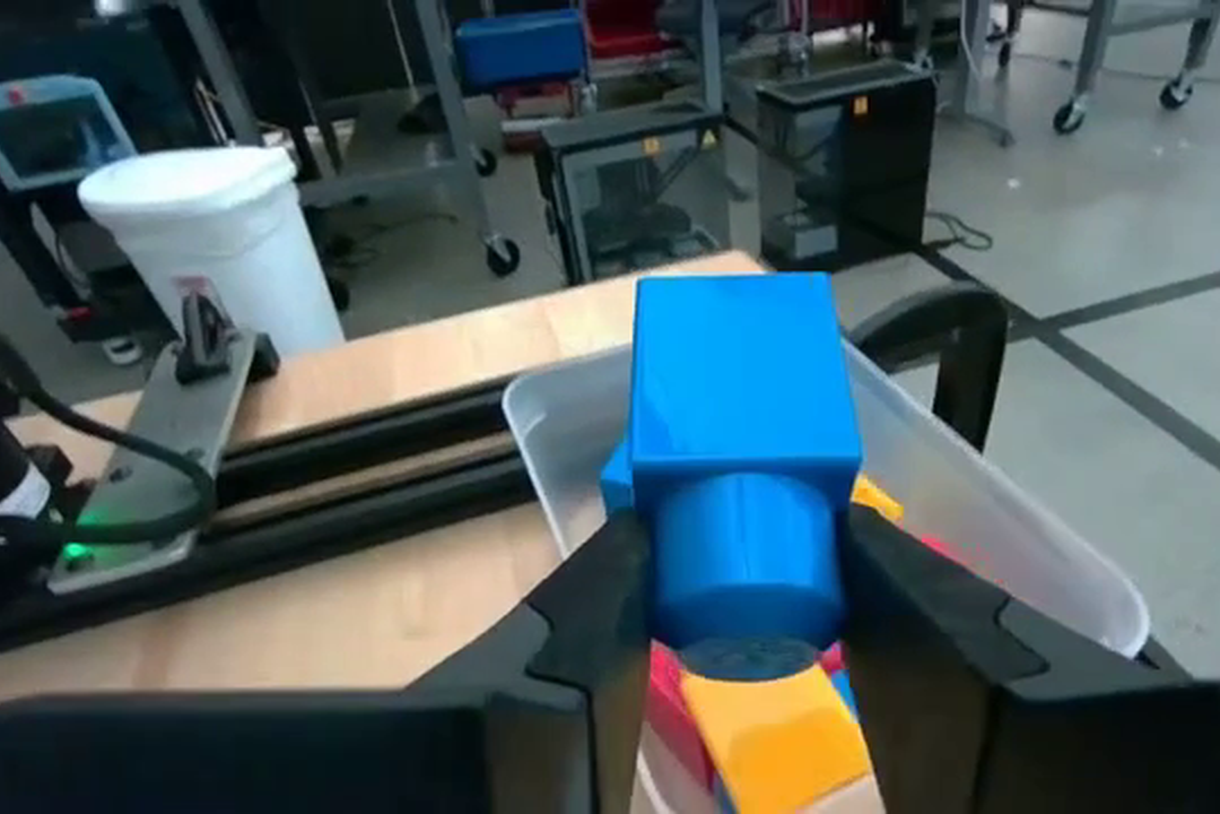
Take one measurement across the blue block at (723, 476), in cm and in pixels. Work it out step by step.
True span: about 3.0 cm
Opposite edges: (634, 479), (857, 472)
Span in pixels = sqrt((857 - 634)^2 + (479 - 472)^2) = 223 px
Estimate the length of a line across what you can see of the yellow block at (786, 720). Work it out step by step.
True span: about 3.1 cm
Opposite edges: (713, 755), (840, 696)
Span in pixels = sqrt((840 - 713)^2 + (755 - 696)^2) = 140 px
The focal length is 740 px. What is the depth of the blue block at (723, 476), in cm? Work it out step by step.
Distance from the camera = focal length * true span / span in pixels = 740 * 3.0 / 223 = 10.0 cm
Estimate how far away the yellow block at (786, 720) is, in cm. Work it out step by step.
Distance from the camera = focal length * true span / span in pixels = 740 * 3.1 / 140 = 16.4 cm
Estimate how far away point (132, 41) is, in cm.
171.5
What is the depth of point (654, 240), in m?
2.107
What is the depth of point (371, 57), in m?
3.018
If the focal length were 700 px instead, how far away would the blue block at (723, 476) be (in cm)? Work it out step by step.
Distance from the camera = focal length * true span / span in pixels = 700 * 3.0 / 223 = 9.4 cm
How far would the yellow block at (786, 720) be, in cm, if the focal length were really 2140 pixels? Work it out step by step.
Distance from the camera = focal length * true span / span in pixels = 2140 * 3.1 / 140 = 47.4 cm
